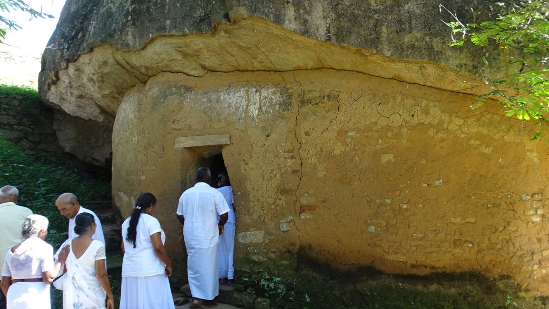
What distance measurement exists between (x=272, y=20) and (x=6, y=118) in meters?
7.09

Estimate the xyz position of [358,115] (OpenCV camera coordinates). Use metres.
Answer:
(0.90, -0.42, 4.95)

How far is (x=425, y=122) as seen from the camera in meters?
4.74

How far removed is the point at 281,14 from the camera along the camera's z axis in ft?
15.5

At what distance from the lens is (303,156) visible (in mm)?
5122

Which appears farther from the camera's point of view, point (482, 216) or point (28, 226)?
point (482, 216)

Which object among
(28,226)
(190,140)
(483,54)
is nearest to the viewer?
(28,226)

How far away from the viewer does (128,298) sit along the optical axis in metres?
4.33

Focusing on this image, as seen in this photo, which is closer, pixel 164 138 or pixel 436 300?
pixel 436 300

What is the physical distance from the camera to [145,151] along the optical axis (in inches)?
239

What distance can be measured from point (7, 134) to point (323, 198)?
7.29m

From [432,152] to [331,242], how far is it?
1.41m

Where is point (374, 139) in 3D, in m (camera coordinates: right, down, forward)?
(1.05, -0.16, 4.88)

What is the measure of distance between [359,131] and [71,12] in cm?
506

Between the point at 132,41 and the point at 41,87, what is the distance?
3691 millimetres

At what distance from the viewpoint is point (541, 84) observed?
12.5 feet

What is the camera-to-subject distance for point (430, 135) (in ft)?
15.5

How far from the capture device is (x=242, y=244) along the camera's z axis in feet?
17.5

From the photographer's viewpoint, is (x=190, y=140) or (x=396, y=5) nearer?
(x=396, y=5)

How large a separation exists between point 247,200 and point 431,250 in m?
2.05

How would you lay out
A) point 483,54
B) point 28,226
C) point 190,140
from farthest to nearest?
point 190,140 → point 483,54 → point 28,226

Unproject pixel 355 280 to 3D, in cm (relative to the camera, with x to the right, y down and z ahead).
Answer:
(84, 131, 483)

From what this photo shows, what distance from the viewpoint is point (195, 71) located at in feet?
19.0
